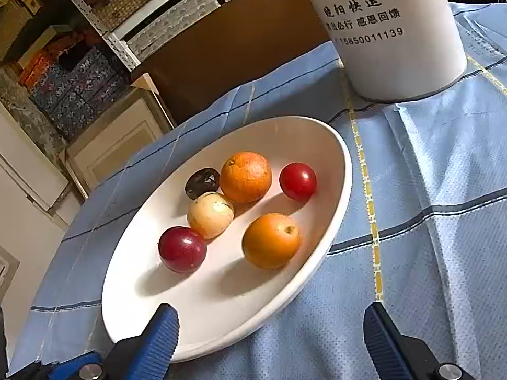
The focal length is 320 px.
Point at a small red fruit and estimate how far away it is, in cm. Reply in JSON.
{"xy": [298, 181], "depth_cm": 24.3}
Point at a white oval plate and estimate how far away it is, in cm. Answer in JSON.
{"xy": [145, 287], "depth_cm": 29.5}
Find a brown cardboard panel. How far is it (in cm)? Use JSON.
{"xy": [239, 36], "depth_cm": 96.7}
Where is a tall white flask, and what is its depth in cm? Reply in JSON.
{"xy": [380, 0], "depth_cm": 21.6}
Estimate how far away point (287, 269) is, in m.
0.215
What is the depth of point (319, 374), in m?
0.165
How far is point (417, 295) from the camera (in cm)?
16.5
